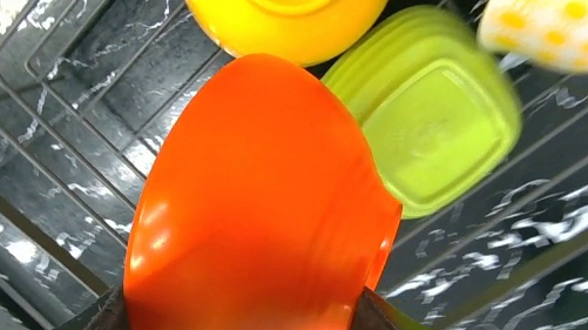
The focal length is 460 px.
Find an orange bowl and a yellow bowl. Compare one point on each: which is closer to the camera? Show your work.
Orange bowl: pixel (267, 219), depth ≈ 11.6 cm
Yellow bowl: pixel (298, 4), depth ≈ 19.3 cm
Compare the depths: 11.6 < 19.3
Answer: orange bowl
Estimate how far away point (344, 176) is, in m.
0.13
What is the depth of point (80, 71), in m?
0.28
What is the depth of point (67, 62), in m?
0.28
